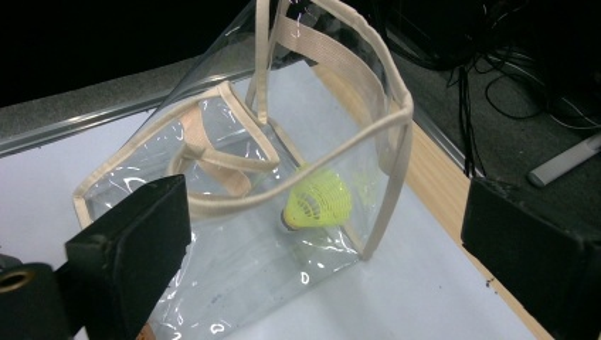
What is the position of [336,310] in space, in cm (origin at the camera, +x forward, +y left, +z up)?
(30.0, -3.6, -13.8)

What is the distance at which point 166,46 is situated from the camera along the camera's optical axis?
3.906 feet

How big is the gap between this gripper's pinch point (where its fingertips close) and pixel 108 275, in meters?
0.073

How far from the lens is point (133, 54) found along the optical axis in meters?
1.159

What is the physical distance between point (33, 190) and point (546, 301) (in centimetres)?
44.5

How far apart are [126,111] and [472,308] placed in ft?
4.105

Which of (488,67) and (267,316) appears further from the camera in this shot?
(488,67)

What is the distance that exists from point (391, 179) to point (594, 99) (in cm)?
180.6

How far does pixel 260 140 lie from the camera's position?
0.288m

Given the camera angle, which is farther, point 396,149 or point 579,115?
point 579,115

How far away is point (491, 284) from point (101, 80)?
1.389 m

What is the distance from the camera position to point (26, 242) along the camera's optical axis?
31.1 centimetres

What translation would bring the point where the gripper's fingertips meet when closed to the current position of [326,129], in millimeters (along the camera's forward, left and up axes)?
(306, -27, 61)

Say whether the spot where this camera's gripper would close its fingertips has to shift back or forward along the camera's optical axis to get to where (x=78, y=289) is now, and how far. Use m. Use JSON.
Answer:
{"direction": "back", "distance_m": 0.055}

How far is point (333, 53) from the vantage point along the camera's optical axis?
0.280m

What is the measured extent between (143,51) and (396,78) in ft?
4.077

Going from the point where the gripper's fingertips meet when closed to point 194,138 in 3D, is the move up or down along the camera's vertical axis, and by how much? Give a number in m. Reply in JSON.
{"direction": "up", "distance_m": 0.036}

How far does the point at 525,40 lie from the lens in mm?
1535

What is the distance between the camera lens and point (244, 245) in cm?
32.7

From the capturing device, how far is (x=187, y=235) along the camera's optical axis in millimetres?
86

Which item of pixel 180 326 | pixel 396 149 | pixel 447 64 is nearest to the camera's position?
pixel 396 149

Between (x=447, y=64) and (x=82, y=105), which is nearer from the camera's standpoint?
(x=82, y=105)

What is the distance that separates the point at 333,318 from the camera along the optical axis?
0.297 metres

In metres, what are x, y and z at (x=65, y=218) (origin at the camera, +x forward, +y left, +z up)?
(0.327, 0.250, -0.053)

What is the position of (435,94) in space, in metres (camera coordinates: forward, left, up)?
(1.400, -0.620, 0.344)

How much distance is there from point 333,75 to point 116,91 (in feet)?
3.543

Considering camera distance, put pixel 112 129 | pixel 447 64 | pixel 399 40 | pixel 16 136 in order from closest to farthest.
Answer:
pixel 112 129 < pixel 16 136 < pixel 447 64 < pixel 399 40
